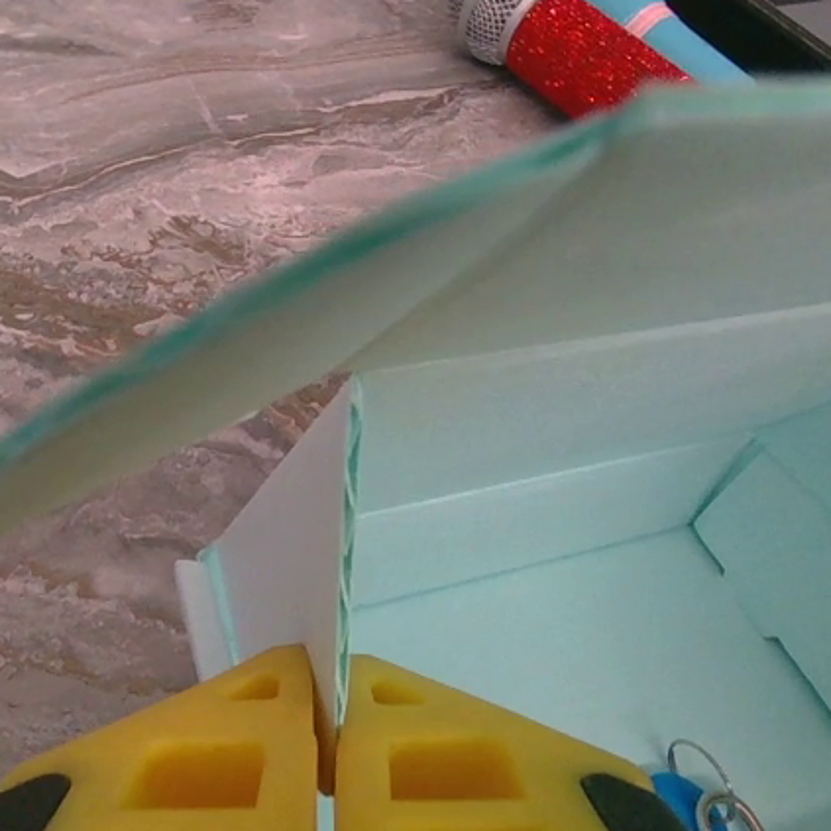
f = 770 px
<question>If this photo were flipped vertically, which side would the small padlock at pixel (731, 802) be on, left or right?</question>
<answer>Right.</answer>
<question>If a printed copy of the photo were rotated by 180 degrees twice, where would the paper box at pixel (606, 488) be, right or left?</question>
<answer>Right.</answer>
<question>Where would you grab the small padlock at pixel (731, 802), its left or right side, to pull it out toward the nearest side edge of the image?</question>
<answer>Right.</answer>
